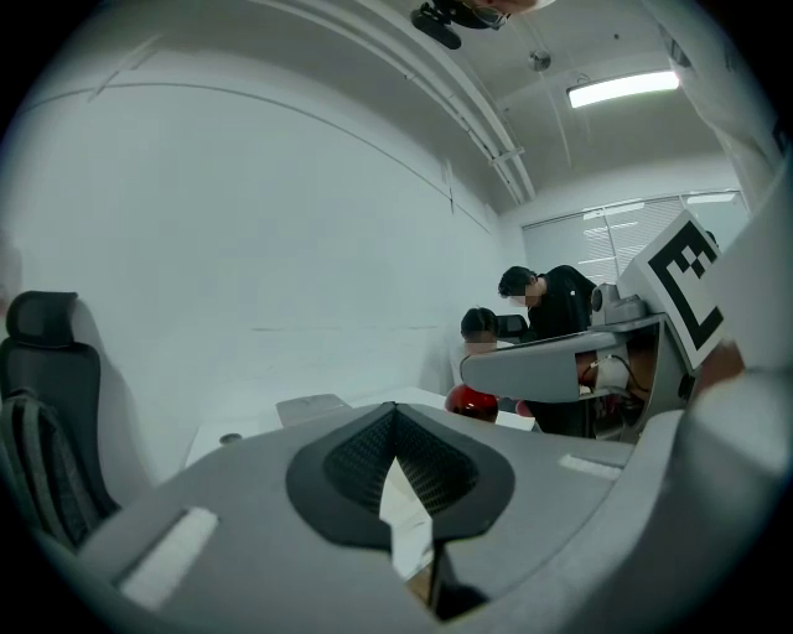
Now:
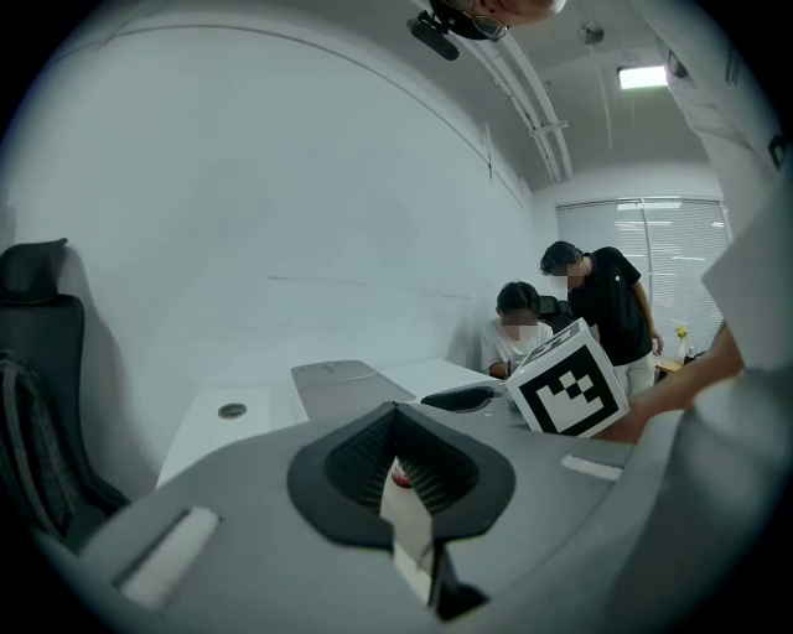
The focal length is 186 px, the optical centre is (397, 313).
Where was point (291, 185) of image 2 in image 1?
[268, 249]
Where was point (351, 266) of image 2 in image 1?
[322, 314]
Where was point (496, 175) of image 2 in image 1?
[458, 208]
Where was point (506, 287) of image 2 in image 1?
[468, 313]
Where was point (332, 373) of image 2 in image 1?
[309, 406]
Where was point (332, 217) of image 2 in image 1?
[304, 274]
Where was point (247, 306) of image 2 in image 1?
[238, 354]
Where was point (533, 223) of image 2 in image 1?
[499, 245]
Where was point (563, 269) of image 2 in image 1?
[520, 290]
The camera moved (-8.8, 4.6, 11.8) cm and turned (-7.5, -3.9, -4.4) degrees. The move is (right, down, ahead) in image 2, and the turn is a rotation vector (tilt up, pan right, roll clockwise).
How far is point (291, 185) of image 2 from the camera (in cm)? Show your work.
In image 1: (268, 249)
Lens distortion: too large to triangulate
Estimated depth ≈ 45.0 cm
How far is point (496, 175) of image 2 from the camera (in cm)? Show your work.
In image 1: (458, 208)
Lens distortion: too large to triangulate
Estimated depth ≈ 128.8 cm
